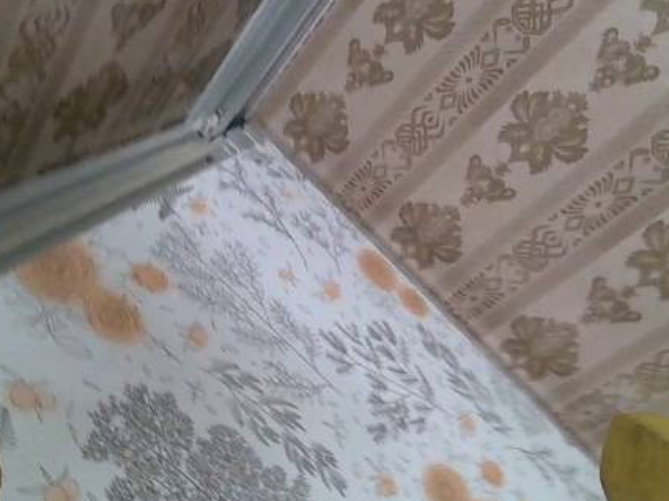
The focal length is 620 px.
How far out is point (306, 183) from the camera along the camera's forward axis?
0.531 metres

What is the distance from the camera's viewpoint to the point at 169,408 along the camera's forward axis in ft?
1.048

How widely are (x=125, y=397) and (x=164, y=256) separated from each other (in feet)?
0.338

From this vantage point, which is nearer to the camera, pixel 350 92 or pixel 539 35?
pixel 539 35

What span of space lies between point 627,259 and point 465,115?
6.72 inches

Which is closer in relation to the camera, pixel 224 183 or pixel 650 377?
pixel 224 183

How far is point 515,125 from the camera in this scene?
49.4cm

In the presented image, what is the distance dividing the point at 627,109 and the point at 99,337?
394 millimetres

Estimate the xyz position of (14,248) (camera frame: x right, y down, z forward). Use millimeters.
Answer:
(-175, -1, 322)

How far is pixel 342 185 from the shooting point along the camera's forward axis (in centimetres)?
57.7

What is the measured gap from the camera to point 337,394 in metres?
0.402

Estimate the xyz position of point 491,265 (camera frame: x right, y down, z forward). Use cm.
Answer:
(13.7, 1.2, 55.0)

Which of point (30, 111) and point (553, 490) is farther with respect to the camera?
point (553, 490)

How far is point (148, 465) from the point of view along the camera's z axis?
0.966 ft

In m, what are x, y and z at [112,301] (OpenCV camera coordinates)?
(-0.125, 0.029, 0.337)

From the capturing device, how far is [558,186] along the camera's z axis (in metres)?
0.499

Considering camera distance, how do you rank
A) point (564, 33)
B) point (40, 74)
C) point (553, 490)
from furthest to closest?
point (553, 490) > point (564, 33) > point (40, 74)

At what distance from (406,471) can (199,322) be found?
6.43 inches

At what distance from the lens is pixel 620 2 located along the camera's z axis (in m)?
0.430

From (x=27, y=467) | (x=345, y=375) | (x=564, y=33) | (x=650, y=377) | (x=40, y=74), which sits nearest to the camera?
(x=27, y=467)

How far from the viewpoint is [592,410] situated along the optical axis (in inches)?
22.31

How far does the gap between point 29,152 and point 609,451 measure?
38.5 cm

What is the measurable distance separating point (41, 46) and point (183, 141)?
0.187 metres
